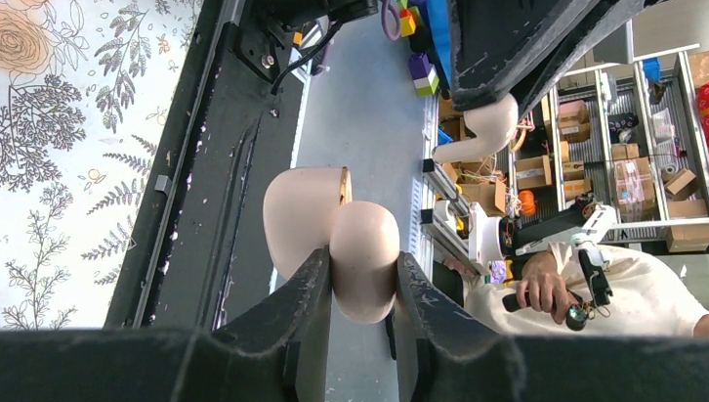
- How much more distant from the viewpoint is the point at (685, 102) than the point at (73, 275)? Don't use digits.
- one hundred thirty inches
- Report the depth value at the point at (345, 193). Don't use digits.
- six inches
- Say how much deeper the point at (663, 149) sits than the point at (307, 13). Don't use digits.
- one hundred twenty-five inches
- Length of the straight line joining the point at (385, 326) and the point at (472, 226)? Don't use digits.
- nineteen inches
